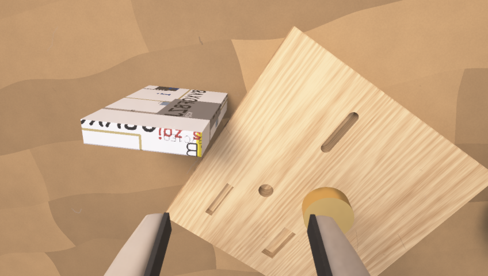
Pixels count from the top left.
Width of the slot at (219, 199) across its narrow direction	0.5 cm
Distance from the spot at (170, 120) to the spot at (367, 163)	11.1 cm
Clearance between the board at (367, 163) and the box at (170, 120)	0.4 cm
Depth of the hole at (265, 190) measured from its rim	0.9 cm
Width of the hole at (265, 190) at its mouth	0.9 cm
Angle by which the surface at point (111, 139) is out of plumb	90°
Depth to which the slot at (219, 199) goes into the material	0.5 cm
